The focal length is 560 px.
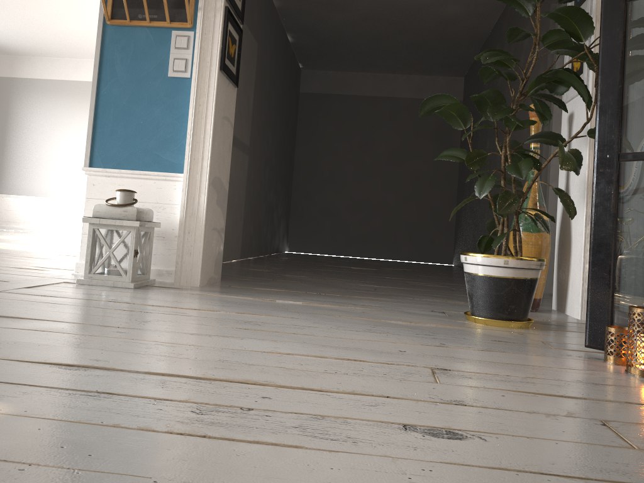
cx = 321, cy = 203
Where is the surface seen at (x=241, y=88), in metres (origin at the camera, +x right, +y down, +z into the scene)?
(-0.77, -1.10, 5.32)

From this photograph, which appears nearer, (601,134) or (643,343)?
(643,343)

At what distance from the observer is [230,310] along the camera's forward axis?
7.21 ft

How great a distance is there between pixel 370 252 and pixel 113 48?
6.30 m

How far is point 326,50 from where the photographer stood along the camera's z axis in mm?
8113

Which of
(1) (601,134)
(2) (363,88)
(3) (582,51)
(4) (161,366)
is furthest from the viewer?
(2) (363,88)

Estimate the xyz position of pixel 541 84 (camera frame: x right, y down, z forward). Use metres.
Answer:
(0.94, -0.51, 2.39)

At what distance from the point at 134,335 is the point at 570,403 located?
1140mm

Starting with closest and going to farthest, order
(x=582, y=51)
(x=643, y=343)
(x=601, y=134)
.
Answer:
1. (x=643, y=343)
2. (x=601, y=134)
3. (x=582, y=51)

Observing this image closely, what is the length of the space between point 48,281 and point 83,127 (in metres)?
7.45

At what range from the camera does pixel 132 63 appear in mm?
3088

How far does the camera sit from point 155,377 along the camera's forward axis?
1.18 meters

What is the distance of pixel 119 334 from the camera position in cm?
159

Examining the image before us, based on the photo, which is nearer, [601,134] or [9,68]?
[601,134]

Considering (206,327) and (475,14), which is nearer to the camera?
(206,327)

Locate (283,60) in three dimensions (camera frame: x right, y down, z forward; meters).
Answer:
(-0.51, -1.93, 7.48)

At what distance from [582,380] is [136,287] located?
6.56 ft

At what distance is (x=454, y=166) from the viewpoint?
884 cm

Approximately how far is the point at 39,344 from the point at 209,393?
0.56 m

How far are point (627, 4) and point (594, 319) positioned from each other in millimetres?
1076

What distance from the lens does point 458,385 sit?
1.29m

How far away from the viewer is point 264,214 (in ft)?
22.6

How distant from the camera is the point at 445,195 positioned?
8.82 m
